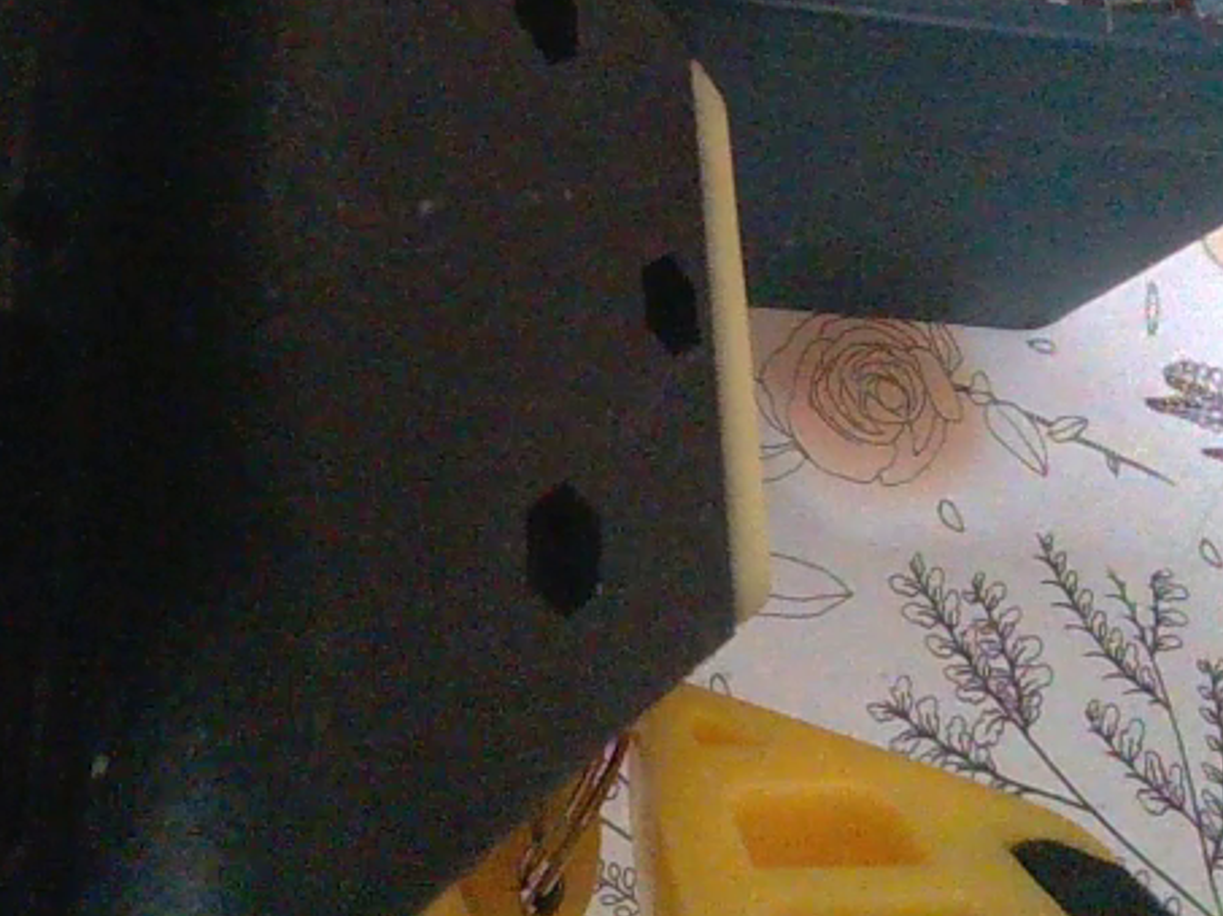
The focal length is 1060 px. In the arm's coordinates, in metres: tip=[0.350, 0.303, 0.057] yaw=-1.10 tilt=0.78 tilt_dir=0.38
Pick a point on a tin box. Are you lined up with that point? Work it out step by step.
Tin box: at (1021, 6)
Going straight down, the gripper lands at: (553, 730)
Gap right in the picture ≈ 0.036 m
Gap up in the picture ≈ 0.056 m
Picture right, in the arm's axes = (cos(yaw), sin(yaw)) = (cos(-1.10), sin(-1.10)) = (0.454, -0.891)
Picture up, in the arm's axes = (-sin(yaw), cos(yaw)) = (0.891, 0.454)
Move = gap right × picture right + gap up × picture up = 0.036 × (0.454, -0.891) + 0.056 × (0.891, 0.454) = (0.066, -0.007) m
Goal = tip + move = (0.350, 0.303) + (0.066, -0.007) = (0.416, 0.296) m
Length of the move = √(0.066² + (-0.007)²) = 0.066 m
Lined up (within 0.02 m)? 0.066 ≥ 0.02, so no
